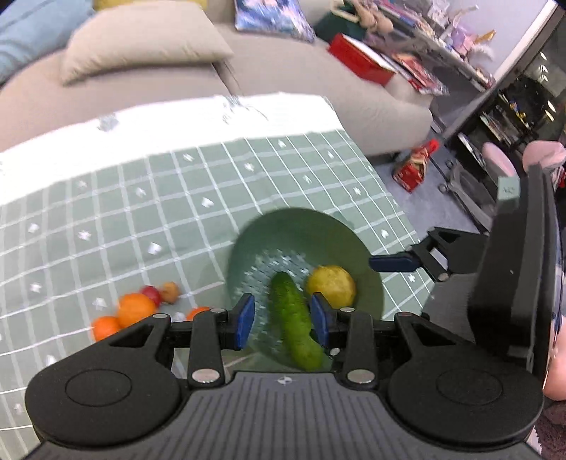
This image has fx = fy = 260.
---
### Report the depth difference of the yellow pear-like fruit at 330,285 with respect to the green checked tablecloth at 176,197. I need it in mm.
-51 millimetres

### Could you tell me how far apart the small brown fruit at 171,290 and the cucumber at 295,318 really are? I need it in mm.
147 millimetres

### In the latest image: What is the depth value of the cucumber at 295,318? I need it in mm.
262 millimetres

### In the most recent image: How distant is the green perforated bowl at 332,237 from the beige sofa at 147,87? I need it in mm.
512 millimetres

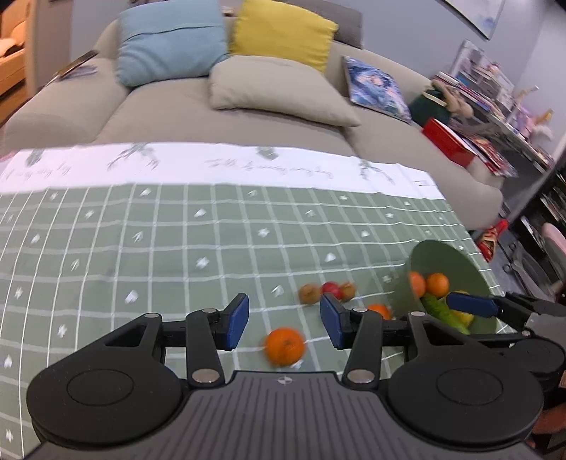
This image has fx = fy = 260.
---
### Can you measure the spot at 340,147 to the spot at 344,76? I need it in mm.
663 millimetres

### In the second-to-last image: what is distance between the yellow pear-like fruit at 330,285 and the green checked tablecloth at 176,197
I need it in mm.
251 millimetres

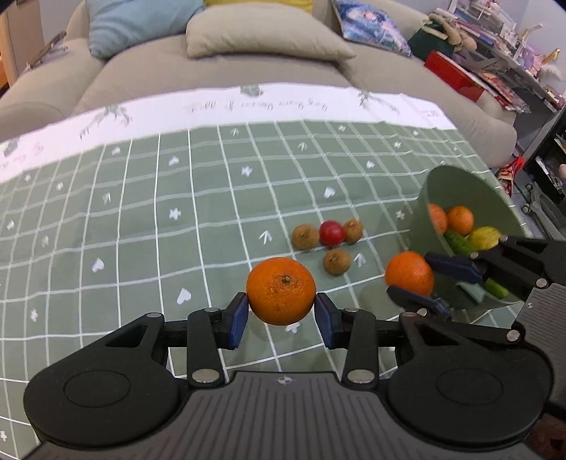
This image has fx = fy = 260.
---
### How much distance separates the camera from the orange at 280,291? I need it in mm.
140 millimetres

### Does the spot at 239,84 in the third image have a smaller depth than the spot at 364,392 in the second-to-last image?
no

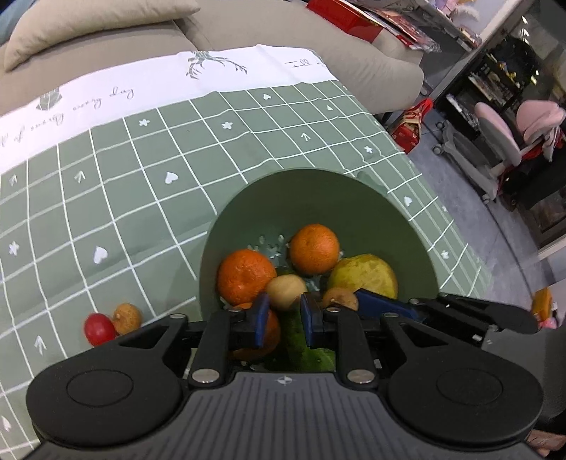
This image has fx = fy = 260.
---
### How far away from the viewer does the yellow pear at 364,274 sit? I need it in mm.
207 millimetres

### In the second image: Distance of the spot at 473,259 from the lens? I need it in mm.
512 millimetres

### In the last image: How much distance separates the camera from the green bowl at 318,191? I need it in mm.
221 millimetres

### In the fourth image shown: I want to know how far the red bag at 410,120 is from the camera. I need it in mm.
1039 millimetres

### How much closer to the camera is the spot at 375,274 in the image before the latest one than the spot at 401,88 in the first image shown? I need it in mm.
661 millimetres

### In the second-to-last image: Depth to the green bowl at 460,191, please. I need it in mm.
312 millimetres

